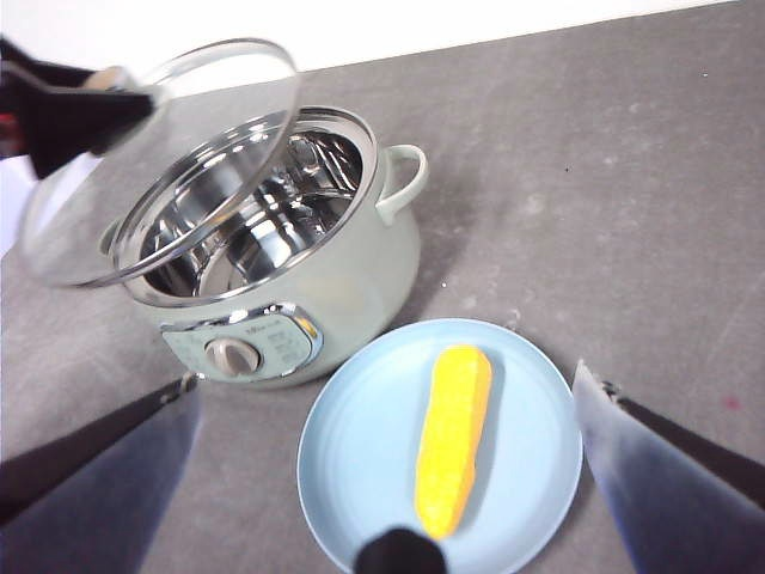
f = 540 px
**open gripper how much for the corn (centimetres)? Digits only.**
3.8

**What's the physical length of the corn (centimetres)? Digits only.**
12.9

